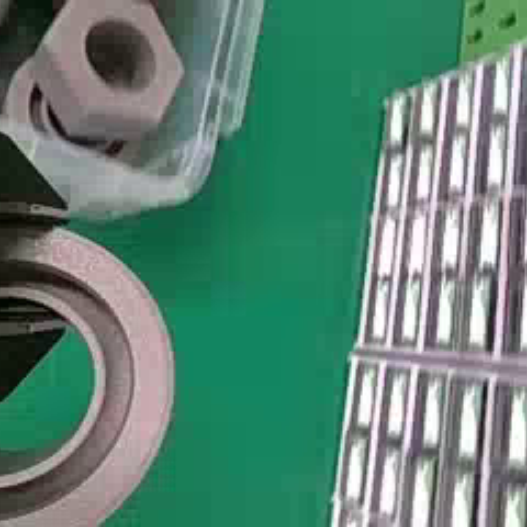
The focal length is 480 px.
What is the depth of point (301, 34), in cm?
55.7
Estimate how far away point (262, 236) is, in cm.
50.8
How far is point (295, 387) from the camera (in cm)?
52.0
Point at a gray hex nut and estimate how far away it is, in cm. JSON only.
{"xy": [108, 66], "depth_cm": 36.1}
